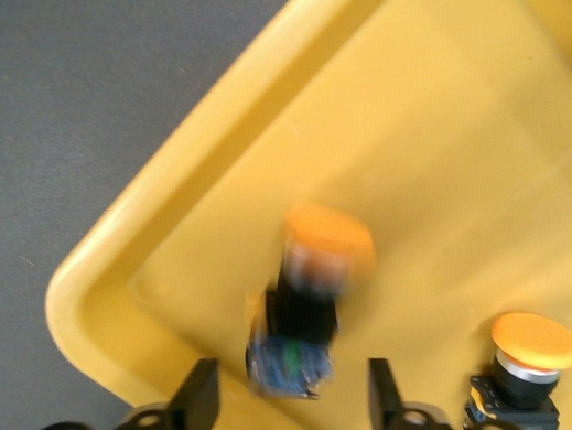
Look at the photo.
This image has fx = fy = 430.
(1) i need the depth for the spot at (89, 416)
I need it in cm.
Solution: 23.9 centimetres
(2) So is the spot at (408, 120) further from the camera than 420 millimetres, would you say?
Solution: no
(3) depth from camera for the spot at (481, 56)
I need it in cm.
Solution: 17.7 centimetres
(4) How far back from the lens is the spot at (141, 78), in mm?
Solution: 186 millimetres
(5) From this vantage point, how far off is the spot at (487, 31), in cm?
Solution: 17.4 centimetres
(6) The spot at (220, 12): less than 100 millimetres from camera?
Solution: no
